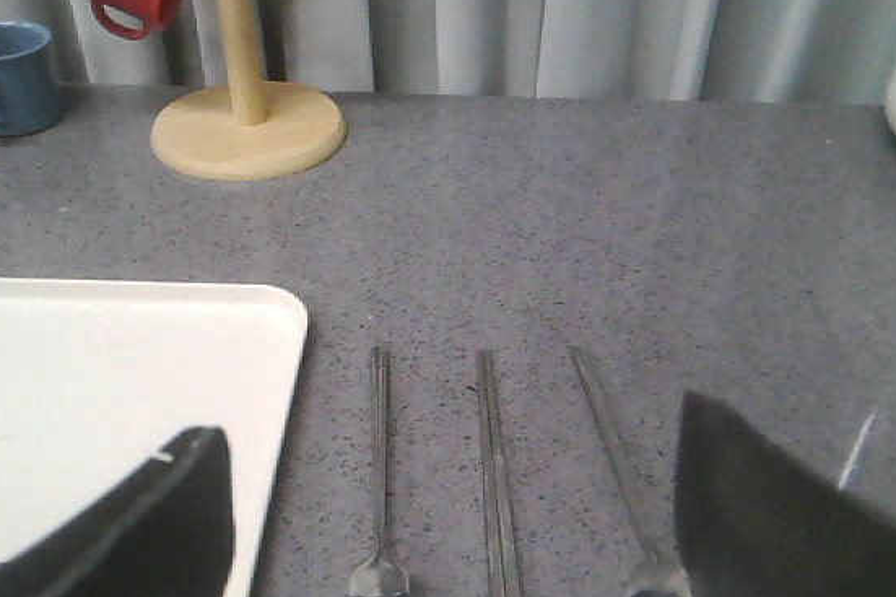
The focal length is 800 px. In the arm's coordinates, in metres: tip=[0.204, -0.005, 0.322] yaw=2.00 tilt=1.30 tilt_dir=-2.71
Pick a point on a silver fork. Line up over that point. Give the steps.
Silver fork: at (379, 506)
Going straight down, the gripper lands: below the picture
Offset right in the picture: about -0.037 m
Offset up in the picture: about 0.154 m
Picture right, in the arm's axes = (cos(yaw), sin(yaw)) = (cos(2.00), sin(2.00)) = (-0.416, 0.909)
Picture up, in the arm's axes = (-sin(yaw), cos(yaw)) = (-0.909, -0.416)
Move = offset right * picture right + offset up * picture up = -0.037 * (-0.416, 0.909) + 0.154 * (-0.909, -0.416) = (-0.125, -0.098) m
Goal = tip + move = (0.204, -0.005) + (-0.125, -0.098) = (0.079, -0.103) m
Length of the move = sqrt((-0.125)^2 + (-0.098)^2) = 0.159 m
Lined up before moving (within 0.02 m)? 0.159 >= 0.02, so no
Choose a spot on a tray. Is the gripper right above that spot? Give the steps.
Tray: at (93, 409)
Going straight down, the gripper lands: below the picture
Offset right in the picture: about -0.184 m
Offset up in the picture: about 0.210 m
Picture right, in the arm's axes = (cos(yaw), sin(yaw)) = (cos(2.00), sin(2.00)) = (-0.416, 0.909)
Picture up, in the arm's axes = (-sin(yaw), cos(yaw)) = (-0.909, -0.416)
Move = offset right * picture right + offset up * picture up = -0.184 * (-0.416, 0.909) + 0.210 * (-0.909, -0.416) = (-0.114, -0.255) m
Goal = tip + move = (0.204, -0.005) + (-0.114, -0.255) = (0.090, -0.260) m
Length of the move = sqrt((-0.114)^2 + (-0.255)^2) = 0.279 m
Lined up (within 0.02 m)? 0.279 >= 0.02, so no
